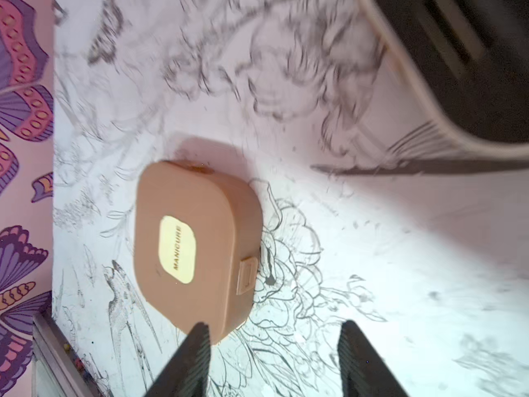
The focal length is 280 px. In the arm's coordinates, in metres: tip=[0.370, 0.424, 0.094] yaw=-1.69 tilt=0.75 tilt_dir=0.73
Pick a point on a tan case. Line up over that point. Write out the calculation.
Tan case: pixel (194, 197)
Spot straight below the gripper: (348, 280)
Offset right in the picture: about -0.091 m
Offset up in the picture: about 0.040 m
Picture right, in the arm's axes = (cos(yaw), sin(yaw)) = (cos(-1.69), sin(-1.69)) = (-0.119, -0.993)
Picture up, in the arm's axes = (-sin(yaw), cos(yaw)) = (0.993, -0.119)
Move = offset right * picture right + offset up * picture up = -0.091 * (-0.119, -0.993) + 0.040 * (0.993, -0.119) = (0.051, 0.086) m
Goal = tip + move = (0.370, 0.424) + (0.051, 0.086) = (0.421, 0.510) m
Length of the move = sqrt(0.051^2 + 0.086^2) = 0.100 m
Lined up before moving (within 0.02 m)? 0.100 >= 0.02, so no
